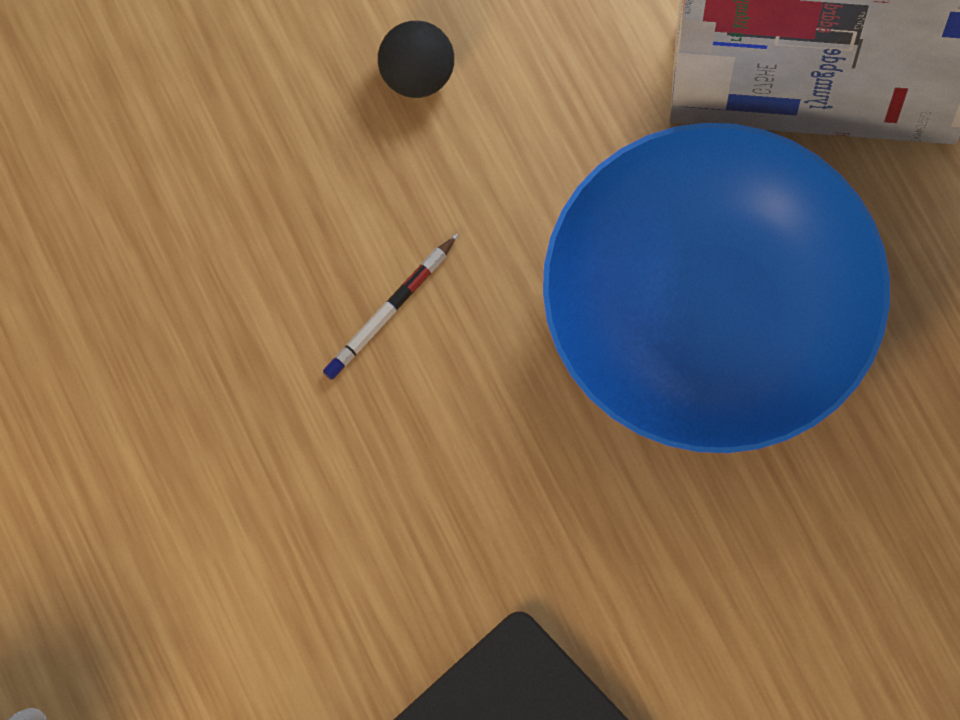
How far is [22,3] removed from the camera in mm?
1657

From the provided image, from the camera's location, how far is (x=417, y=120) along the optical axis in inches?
64.30

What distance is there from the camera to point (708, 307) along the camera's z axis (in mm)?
1595

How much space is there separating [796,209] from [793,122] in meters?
0.052

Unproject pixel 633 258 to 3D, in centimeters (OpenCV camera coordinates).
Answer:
(8.4, -5.6, 160.2)

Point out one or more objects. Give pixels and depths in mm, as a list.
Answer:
- ball [416,59]: 1599 mm

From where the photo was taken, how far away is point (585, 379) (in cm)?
154.8

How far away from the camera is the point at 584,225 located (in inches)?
62.28

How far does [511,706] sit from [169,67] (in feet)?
1.350

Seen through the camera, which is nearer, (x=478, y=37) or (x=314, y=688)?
(x=314, y=688)

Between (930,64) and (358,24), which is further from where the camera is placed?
(358,24)

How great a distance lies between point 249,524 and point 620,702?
22.0 cm

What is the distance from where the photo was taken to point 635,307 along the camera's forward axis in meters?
1.596

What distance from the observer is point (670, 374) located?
1.584 m

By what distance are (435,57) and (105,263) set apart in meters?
0.214

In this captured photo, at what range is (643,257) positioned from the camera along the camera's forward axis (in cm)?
160.3

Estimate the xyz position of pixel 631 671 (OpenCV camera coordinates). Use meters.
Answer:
(0.080, 0.164, 1.544)
